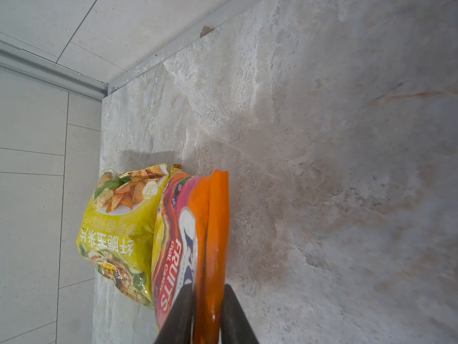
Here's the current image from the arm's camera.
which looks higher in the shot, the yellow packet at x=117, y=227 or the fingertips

the yellow packet at x=117, y=227

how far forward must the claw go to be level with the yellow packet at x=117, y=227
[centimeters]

6.8cm

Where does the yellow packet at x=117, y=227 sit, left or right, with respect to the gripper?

left

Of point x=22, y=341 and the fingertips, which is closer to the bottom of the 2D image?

point x=22, y=341

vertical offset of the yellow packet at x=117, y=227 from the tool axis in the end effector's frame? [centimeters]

2.0cm down

